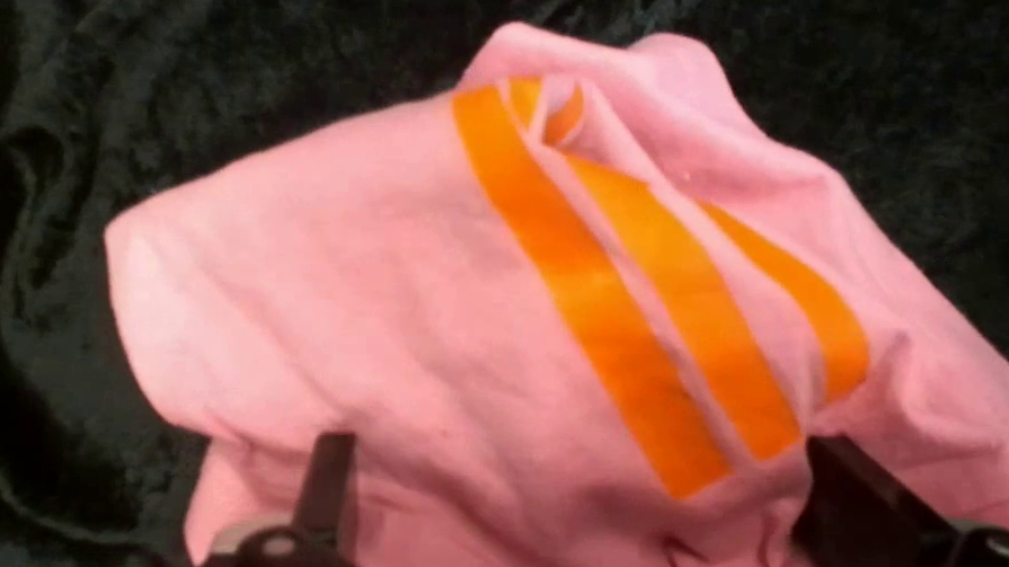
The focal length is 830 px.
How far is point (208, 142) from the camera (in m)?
0.207
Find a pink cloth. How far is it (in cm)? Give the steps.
Pixel: (337, 298)
Endpoints: (119, 323), (1000, 356)
Size in pixels = √((1000 - 119)² + (356 - 323)²) = 882 px
Real size ≈ 17.1 cm
Depth = focal length · real size / size in pixels = 830 · 17.1 / 882 = 16.1 cm
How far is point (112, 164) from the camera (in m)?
0.210
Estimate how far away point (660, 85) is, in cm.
16.5
